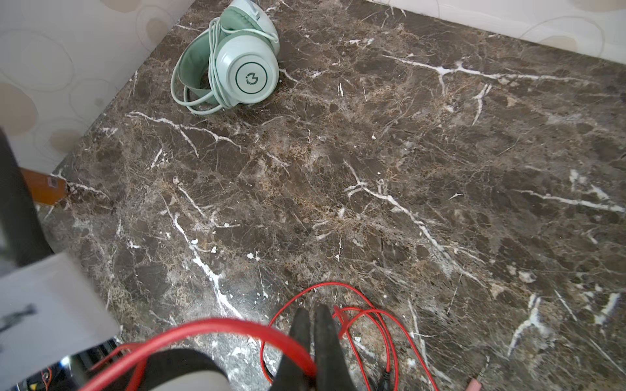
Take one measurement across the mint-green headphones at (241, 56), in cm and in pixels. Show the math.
Real size ≈ 22.3 cm
Opposite edges: (190, 111), (272, 23)
Apparent size = √((272 − 190)² + (111 − 23)²) = 120 px
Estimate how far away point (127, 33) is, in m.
0.53
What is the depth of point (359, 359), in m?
0.26
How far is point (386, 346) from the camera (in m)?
0.26
